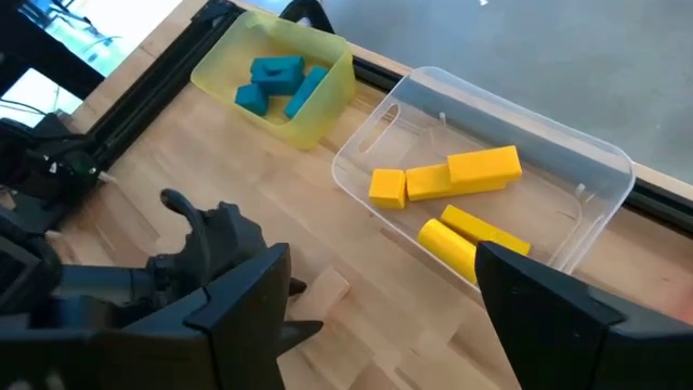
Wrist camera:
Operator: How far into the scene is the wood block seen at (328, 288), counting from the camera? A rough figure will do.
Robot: About 0.35 m from the camera.
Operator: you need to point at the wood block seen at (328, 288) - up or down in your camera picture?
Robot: Shift down, then it points at the wood block seen at (328, 288).
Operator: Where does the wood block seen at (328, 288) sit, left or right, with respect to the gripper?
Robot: Easy: left.
